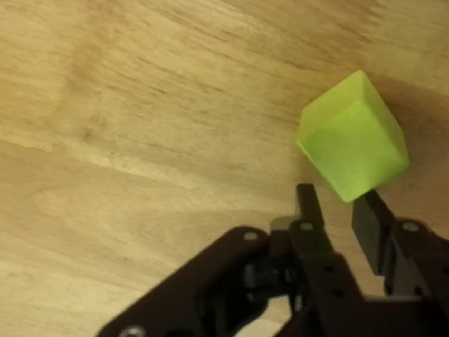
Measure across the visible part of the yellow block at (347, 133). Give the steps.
True span ≈ 4.1 cm
Endpoints: (321, 95), (382, 183)
Span in the image = sqrt((382 - 321)^2 + (183 - 95)^2) = 107 px
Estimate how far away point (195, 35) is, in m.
0.149
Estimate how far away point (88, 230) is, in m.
0.196
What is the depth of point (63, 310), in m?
0.226
